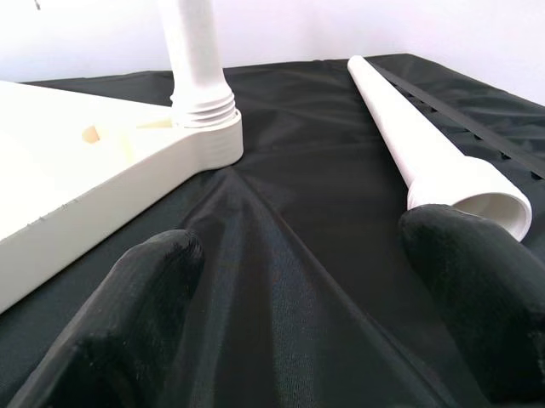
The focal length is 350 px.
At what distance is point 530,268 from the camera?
0.063m

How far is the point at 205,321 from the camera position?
15.7 cm

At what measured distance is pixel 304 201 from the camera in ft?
0.796

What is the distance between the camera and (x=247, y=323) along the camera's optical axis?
155 millimetres

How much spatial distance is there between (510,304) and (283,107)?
0.361 metres

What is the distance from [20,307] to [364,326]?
0.567 ft

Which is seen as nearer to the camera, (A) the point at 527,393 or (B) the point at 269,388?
(A) the point at 527,393

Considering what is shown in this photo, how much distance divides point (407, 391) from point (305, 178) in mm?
169

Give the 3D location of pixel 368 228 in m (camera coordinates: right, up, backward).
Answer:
(0.059, -0.017, -0.212)

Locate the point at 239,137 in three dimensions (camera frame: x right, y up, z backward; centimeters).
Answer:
(-2.8, 5.2, -28.5)

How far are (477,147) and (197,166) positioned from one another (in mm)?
240

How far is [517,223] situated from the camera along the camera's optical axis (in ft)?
0.595

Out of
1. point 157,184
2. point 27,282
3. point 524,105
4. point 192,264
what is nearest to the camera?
point 192,264

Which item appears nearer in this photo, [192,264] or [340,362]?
[192,264]

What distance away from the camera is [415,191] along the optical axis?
0.590 feet

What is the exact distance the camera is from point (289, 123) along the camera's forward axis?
35.5cm

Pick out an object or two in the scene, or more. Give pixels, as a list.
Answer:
- loose leg (417, 144)

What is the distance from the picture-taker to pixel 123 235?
221 mm
